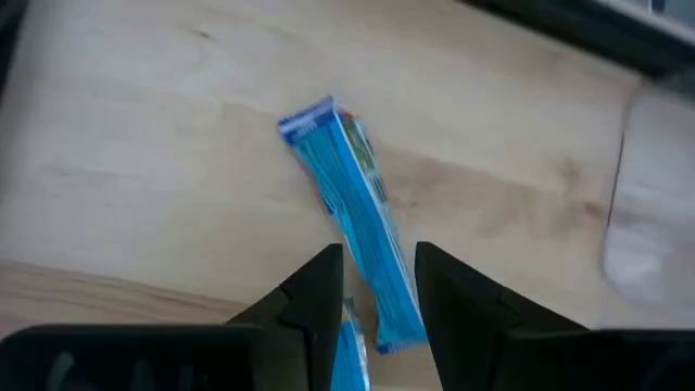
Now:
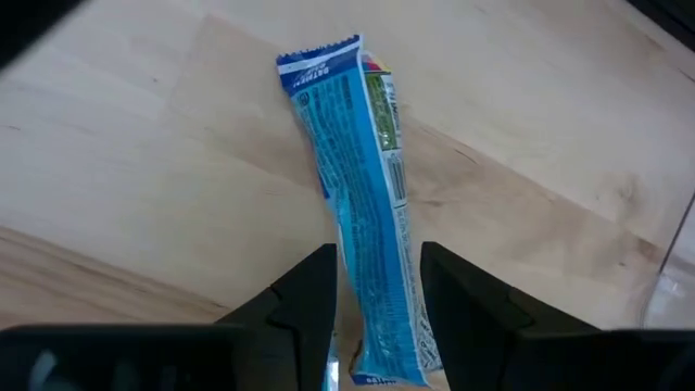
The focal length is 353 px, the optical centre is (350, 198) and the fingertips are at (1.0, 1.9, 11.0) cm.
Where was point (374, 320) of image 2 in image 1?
[383, 297]
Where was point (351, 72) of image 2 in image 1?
[332, 123]
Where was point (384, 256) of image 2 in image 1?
[380, 248]
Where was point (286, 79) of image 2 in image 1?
[288, 137]
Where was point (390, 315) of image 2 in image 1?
[393, 291]
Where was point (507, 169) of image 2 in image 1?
[464, 168]
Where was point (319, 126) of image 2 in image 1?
[317, 165]
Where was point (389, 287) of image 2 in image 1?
[388, 268]
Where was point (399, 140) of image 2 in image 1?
[375, 164]
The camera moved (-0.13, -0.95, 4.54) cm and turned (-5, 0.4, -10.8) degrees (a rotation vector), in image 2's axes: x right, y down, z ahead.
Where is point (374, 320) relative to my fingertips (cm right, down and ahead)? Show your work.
Same point in image 1: (383, 297)
Lens distortion: small
Corrected for the turn = (383, 297) rotated by (5, -0.4, 10.8) degrees = (364, 269)
Disparity in y = 269 - 320 = -51 px
Pixels from centre = 269 - 198 = 71 px
Depth = (focal length × move down - pixels from centre × move ahead) / disparity = (353 × (-0.95) - 71 × 4.54) / (-51) = (-335.35 - 322.34) / (-51) = -657.69 / (-51) = 12.9 cm
Right of the camera = (x - centre x) × depth / focal length = (374 - 350) × 12.9 / 353 = 0.9 cm
Down from the camera = (y - centre y) × depth / focal length = (320 - 198) × 12.9 / 353 = 4.5 cm
From the fingertips = (right, down, depth) - fingertips = (0.9, 4.5, 12.9) - (1.0, 1.9, 11.0) = (-0.1, 2.6, 1.9) cm
Between the fingers? no
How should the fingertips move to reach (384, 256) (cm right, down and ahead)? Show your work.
Same point in image 1: (380, 248)
Lens distortion: small
Corrected for the turn = (380, 248) rotated by (5, -0.4, 10.8) degrees = (370, 221)
Disparity in y = 221 - 256 = -35 px
Pixels from centre = 221 - 198 = 23 px
Depth = (focal length × move down - pixels from centre × move ahead) / disparity = (353 × (-0.95) - 23 × 4.54) / (-35) = (-335.35 - 104.42) / (-35) = -439.77 / (-35) = 12.6 cm
Right of the camera = (x - centre x) × depth / focal length = (384 - 350) × 12.6 / 353 = 1.2 cm
Down from the camera = (y - centre y) × depth / focal length = (256 - 198) × 12.6 / 353 = 2.1 cm
From the fingertips = (right, down, depth) - fingertips = (1.2, 2.1, 12.6) - (1.0, 1.9, 11.0) = (0.2, 0.2, 1.6) cm
Between the fingers? maybe
